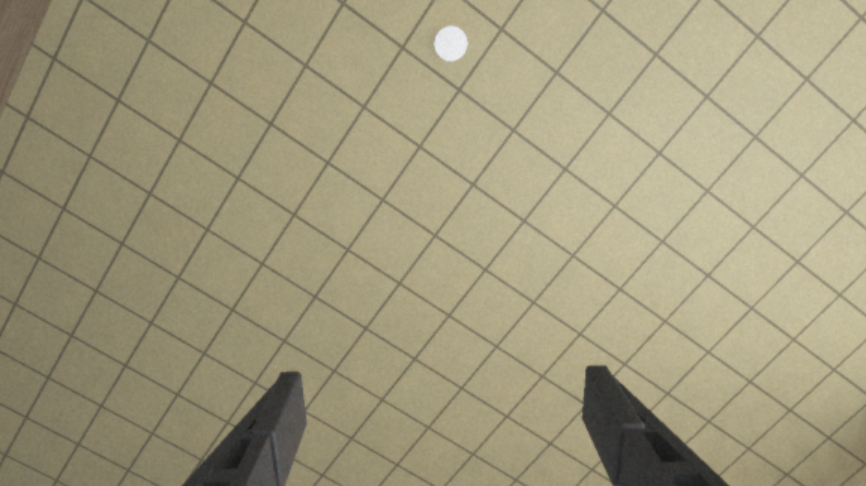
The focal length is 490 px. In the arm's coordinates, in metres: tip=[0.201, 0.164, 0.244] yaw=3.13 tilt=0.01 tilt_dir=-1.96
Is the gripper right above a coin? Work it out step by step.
Coin: pixel (451, 44)
Where the gripper would land: (432, 197)
Gap right in the image ≈ 0.015 m
Gap up in the image ≈ 0.105 m
Image right, in the arm's axes = (cos(yaw), sin(yaw)) = (cos(3.13), sin(3.13)) = (-1.000, 0.012)
Image up, in the arm's axes = (-sin(yaw), cos(yaw)) = (-0.012, -1.000)
Move = gap right × image right + gap up × image up = 0.015 × (-1.000, 0.012) + 0.105 × (-0.012, -1.000) = (-0.016, -0.105) m
New position = tip + move = (0.201, 0.164) + (-0.016, -0.105) = (0.185, 0.059) m
Distance to move = √((-0.016)² + (-0.105)²) = 0.106 m
Lined up (within 0.02 m)? 0.106 ≥ 0.02, so no
